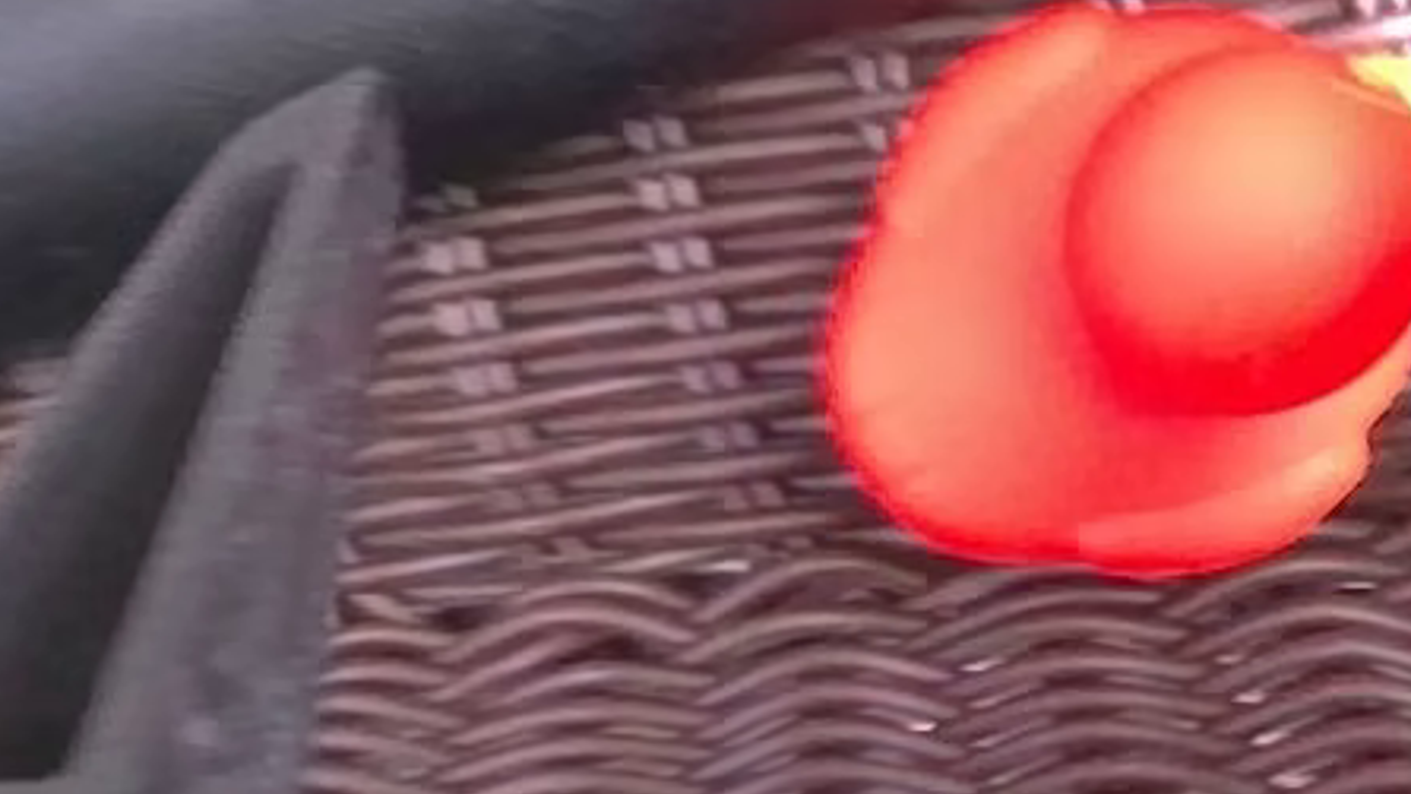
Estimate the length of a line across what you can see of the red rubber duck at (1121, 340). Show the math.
True span ≈ 4.5 cm
Edges: (1054, 561), (1223, 11)
Span in the image = √((1223 - 1054)² + (561 - 11)²) = 575 px
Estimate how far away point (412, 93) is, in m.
0.160
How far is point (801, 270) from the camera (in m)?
0.192
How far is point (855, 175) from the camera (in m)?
0.191
